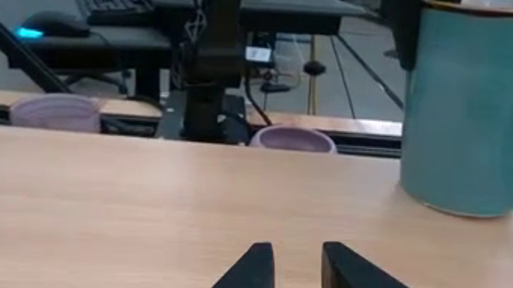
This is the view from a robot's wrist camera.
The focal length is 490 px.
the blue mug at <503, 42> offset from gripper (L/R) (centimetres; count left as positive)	-12
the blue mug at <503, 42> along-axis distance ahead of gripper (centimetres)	16
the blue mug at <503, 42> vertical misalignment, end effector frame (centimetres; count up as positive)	3
